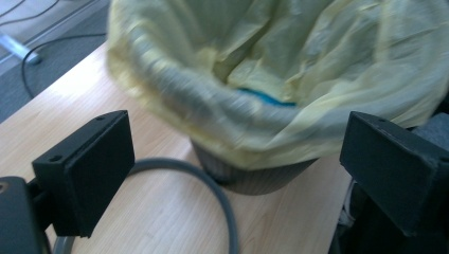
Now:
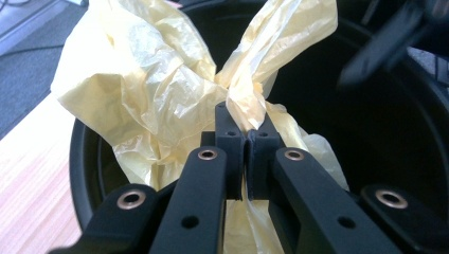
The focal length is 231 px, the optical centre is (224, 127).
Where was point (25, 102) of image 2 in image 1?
hidden
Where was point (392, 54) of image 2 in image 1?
moved
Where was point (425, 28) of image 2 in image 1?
moved
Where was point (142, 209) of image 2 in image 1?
on the gripper
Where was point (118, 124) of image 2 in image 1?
out of view
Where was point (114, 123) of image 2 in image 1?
out of view
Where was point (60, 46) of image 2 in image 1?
[102, 34]
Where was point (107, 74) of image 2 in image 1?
out of view
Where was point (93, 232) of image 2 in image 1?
on the gripper
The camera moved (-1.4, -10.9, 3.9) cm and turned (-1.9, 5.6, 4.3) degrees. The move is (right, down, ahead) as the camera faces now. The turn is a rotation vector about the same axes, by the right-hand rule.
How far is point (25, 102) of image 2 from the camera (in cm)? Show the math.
In image 1: hidden, so can't triangulate
Depth ≈ 116.1 cm
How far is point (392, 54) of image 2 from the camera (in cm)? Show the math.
In image 1: it moved, so can't triangulate
Depth ≈ 11.2 cm
